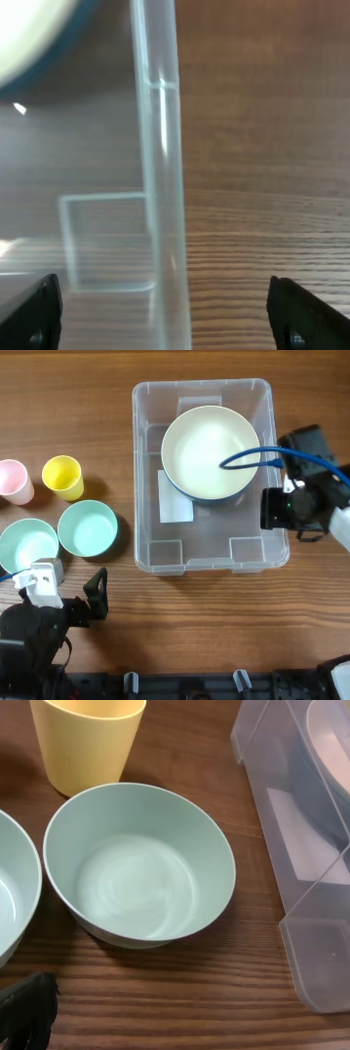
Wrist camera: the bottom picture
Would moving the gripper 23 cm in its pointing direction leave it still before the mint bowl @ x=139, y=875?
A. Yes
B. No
B
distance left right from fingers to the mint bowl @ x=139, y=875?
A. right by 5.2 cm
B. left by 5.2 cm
B
